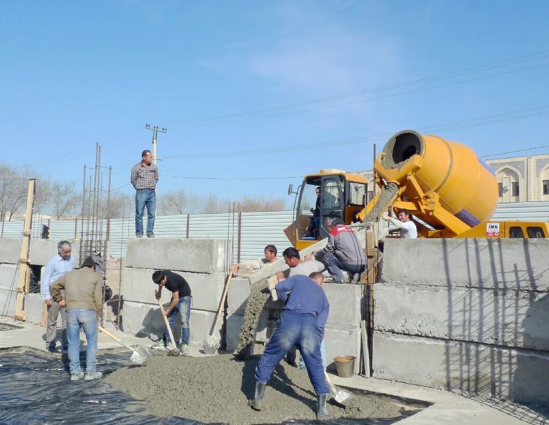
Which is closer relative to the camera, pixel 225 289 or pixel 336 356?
pixel 336 356

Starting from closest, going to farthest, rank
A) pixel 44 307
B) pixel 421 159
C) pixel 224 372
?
1. pixel 224 372
2. pixel 421 159
3. pixel 44 307

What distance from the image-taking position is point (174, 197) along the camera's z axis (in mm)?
49312

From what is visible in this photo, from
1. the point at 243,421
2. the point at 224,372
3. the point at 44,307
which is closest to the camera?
the point at 243,421

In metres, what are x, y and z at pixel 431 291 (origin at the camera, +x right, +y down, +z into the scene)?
(1.99, 1.01, 6.42)

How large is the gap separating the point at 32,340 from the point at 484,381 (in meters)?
8.06

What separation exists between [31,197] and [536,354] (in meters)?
11.3

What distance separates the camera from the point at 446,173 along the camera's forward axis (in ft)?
27.4

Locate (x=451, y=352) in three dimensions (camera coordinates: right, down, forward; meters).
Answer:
(2.17, 1.72, 6.20)

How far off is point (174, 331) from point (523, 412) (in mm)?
6120

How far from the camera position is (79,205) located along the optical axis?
126ft

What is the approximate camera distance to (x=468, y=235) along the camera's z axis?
8.16 meters

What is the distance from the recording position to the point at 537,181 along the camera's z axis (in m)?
32.8

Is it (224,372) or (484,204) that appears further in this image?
(484,204)

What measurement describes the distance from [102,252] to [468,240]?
8008 mm

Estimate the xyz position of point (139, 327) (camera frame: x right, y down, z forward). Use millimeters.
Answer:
(-2743, 2339, 10258)

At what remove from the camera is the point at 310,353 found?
5422 mm

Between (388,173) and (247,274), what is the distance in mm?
3961

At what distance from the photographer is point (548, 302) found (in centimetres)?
560

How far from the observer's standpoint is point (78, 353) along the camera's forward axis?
6.96 m

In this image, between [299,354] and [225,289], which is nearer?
[299,354]

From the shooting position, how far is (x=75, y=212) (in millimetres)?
40000

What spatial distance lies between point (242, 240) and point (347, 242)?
41.3 feet
